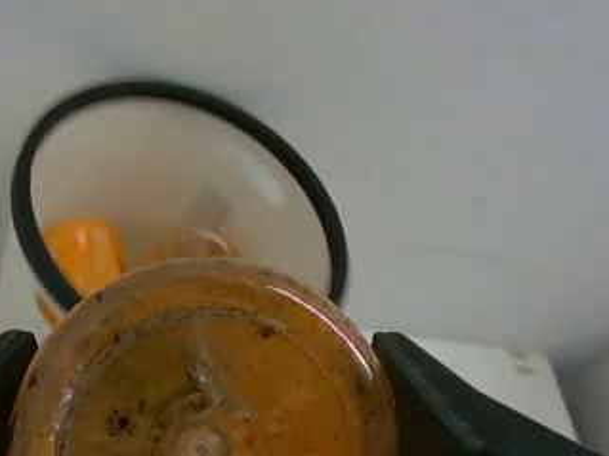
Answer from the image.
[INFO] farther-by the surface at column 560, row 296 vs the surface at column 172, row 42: 0.330 m
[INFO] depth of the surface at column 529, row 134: 0.557 m
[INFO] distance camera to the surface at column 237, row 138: 0.485 m
